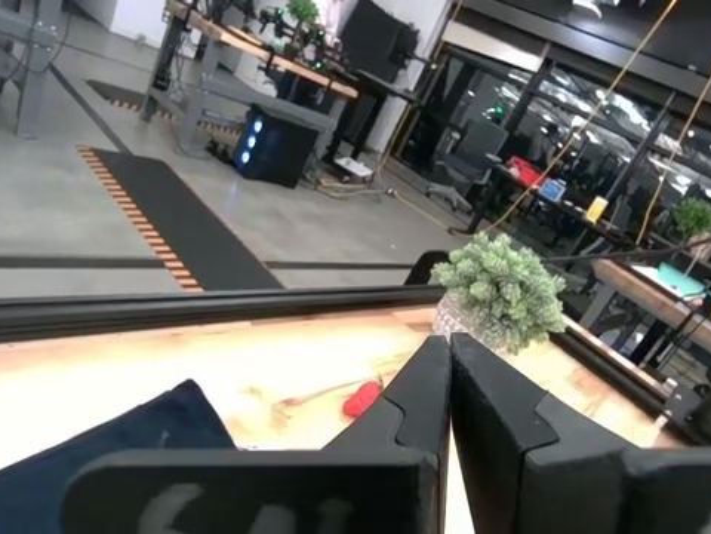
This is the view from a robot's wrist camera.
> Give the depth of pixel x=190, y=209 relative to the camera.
254.0 centimetres
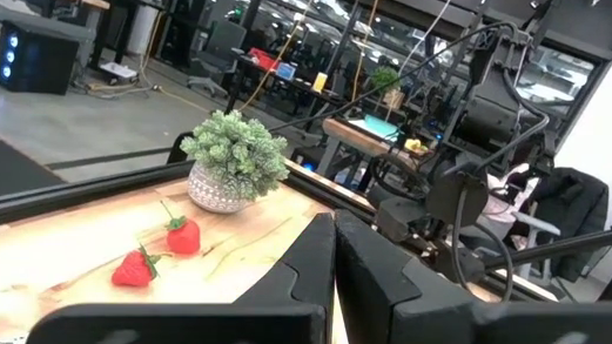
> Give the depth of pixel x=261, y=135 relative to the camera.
53.3 centimetres
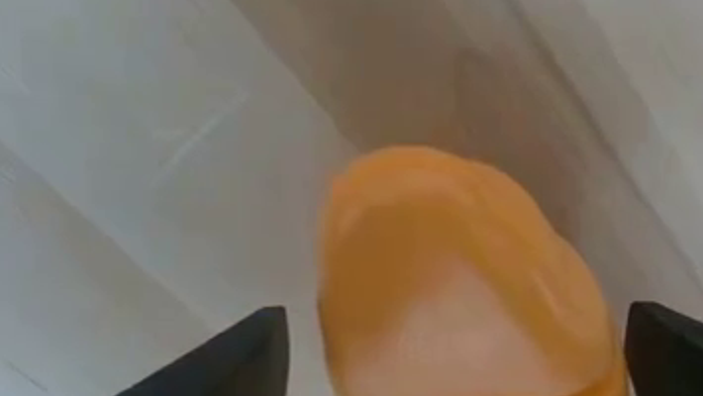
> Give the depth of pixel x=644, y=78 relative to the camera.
10.7 centimetres
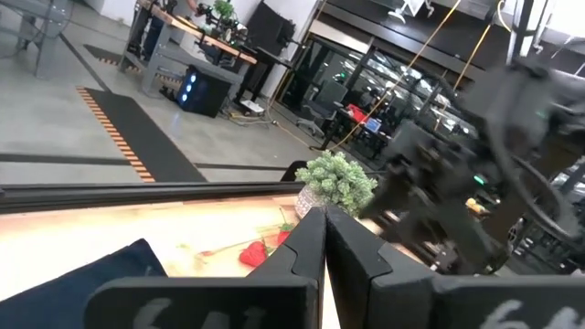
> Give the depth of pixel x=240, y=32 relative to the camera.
347.2 centimetres
